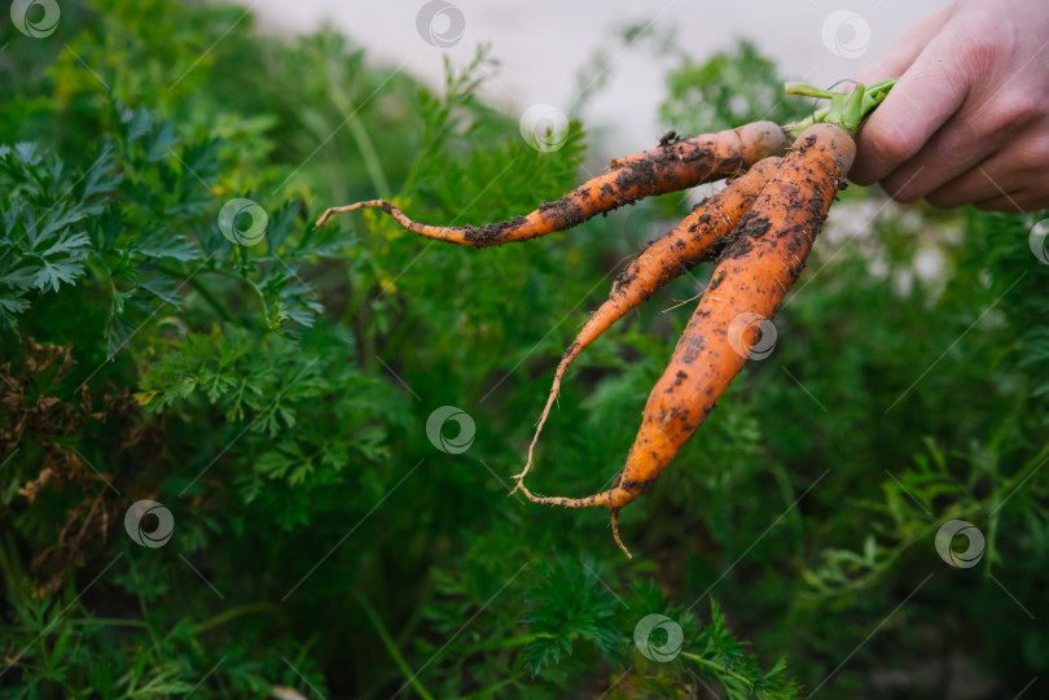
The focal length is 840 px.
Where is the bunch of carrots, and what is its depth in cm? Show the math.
Location: (718, 235)
Edge pixels: (516, 488), (892, 79)
Size in pixels = √((892 − 516)² + (488 − 79)²) = 556 px
Actual size ≈ 21.7 cm
Distance from the camera = focal length × actual size ÷ size in pixels = 840 × 21.7 ÷ 556 = 32.8 cm
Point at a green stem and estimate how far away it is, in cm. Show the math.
Location: (841, 105)
Edge pixels: (784, 127), (895, 83)
Size in pixels = √((895 − 784)² + (127 − 83)²) = 119 px
Actual size ≈ 4.9 cm
Distance from the camera = focal length × actual size ÷ size in pixels = 840 × 4.9 ÷ 119 = 34.6 cm
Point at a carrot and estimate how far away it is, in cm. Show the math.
Location: (613, 184)
Edge pixels: (317, 223), (784, 141)
Size in pixels = √((784 − 317)² + (223 − 141)²) = 474 px
Actual size ≈ 19.4 cm
Distance from the camera = focal length × actual size ÷ size in pixels = 840 × 19.4 ÷ 474 = 34.4 cm
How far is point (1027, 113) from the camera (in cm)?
33.8
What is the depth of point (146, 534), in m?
0.34
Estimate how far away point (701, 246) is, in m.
0.34
